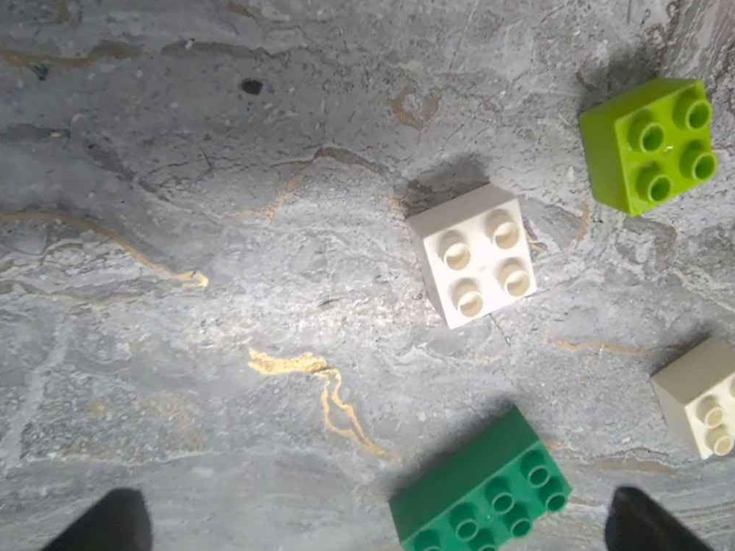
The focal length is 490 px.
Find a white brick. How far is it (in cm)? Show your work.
Pixel: (468, 235)
Endpoints: (454, 199), (496, 310)
Size in pixels = sqrt((496 - 454)^2 + (310 - 199)^2) = 119 px
Real size ≈ 3.6 cm
Distance = focal length * real size / size in pixels = 490 * 3.6 / 119 = 14.8 cm
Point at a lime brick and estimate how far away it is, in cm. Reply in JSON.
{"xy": [648, 149], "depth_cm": 15.0}
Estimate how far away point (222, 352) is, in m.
0.165
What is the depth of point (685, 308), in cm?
20.3
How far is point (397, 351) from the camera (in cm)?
18.0
